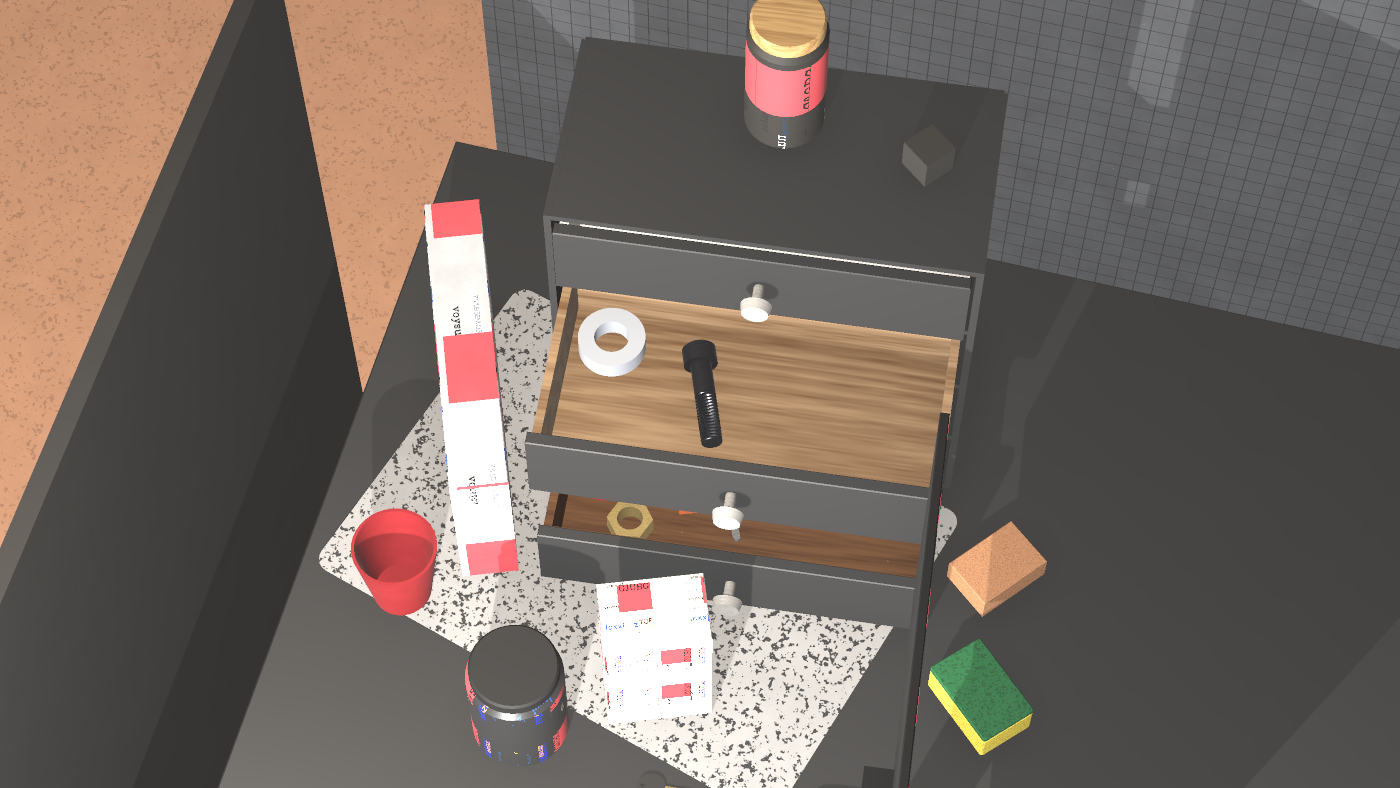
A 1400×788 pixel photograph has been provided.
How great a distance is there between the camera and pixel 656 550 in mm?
2706

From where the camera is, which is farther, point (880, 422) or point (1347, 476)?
point (1347, 476)

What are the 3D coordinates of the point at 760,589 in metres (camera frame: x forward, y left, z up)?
(2.738, -0.056, -0.182)

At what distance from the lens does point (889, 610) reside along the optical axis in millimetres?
2734

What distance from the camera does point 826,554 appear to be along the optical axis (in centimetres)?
279.9

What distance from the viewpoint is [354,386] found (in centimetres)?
356.7

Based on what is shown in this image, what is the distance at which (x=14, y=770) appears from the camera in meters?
2.650

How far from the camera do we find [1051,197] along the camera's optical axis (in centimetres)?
310.2

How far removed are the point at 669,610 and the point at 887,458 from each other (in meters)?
0.239

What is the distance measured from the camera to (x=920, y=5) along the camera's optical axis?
2.880 metres

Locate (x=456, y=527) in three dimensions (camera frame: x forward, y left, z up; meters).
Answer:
(2.708, 0.225, -0.123)

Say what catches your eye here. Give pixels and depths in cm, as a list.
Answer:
- jar [786, 71]: 246.3 cm
- box [470, 388]: 269.1 cm

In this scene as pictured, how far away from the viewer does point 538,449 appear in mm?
2549

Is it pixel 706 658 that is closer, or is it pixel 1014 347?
pixel 706 658

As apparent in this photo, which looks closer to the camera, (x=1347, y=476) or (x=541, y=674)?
(x=541, y=674)

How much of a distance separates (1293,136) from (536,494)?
82.7cm

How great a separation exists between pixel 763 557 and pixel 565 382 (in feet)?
0.801

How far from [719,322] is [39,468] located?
0.623 m
